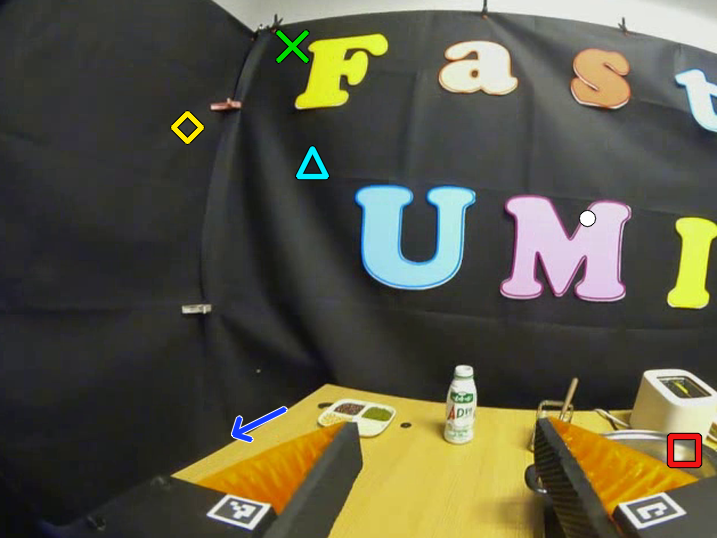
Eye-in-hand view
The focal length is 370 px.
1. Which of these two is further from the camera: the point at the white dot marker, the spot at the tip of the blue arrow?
spot at the tip of the blue arrow
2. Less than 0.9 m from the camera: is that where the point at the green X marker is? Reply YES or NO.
NO
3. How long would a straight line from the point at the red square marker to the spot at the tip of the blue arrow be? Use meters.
1.298
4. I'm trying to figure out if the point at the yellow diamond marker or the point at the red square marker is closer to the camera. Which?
point at the red square marker
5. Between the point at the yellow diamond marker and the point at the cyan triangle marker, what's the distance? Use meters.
0.477
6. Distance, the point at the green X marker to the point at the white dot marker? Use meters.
1.244
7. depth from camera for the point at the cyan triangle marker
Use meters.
1.072
